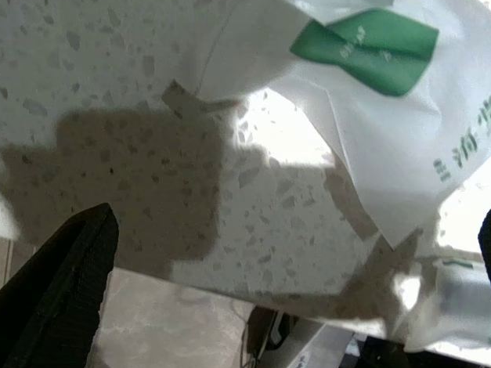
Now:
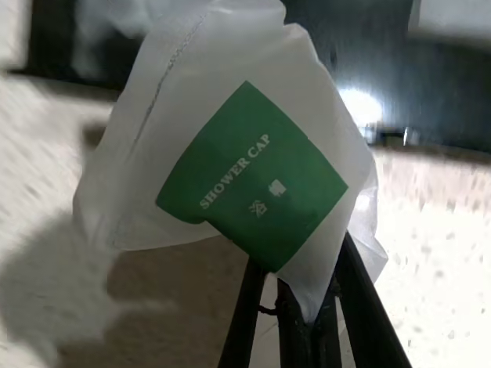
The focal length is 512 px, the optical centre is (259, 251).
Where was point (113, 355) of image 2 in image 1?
[95, 172]
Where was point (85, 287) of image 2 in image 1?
[60, 69]
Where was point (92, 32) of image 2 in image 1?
out of view
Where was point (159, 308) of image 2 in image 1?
[166, 116]
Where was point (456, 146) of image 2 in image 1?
out of view
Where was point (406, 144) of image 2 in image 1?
out of view
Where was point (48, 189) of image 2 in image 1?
out of view
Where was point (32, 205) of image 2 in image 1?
out of view
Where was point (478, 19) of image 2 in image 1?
out of view
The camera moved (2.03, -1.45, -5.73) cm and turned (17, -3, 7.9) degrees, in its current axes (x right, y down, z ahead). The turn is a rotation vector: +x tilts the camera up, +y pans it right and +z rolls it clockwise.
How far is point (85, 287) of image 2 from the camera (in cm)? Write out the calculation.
Match in image 1: (60, 69)
Lens distortion: small
Without the rotation = (60, 69) rotated by (-17, 3, -7.9) degrees = (88, 254)
Disparity in y = 254 - 287 = -33 px
Pixels from centre = 254 - 251 = 3 px
Depth = (focal length × move down - pixels from centre × move ahead) / disparity = (512 × (-1.45) - 3 × (-5.73)) / (-33) = (-742.4 - (-17.19)) / (-33) = -725.21 / (-33) = 22.0 cm
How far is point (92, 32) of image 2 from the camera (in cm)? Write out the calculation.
Match in image 1: out of view, so can't triangulate
Depth ≈ 19.7 cm
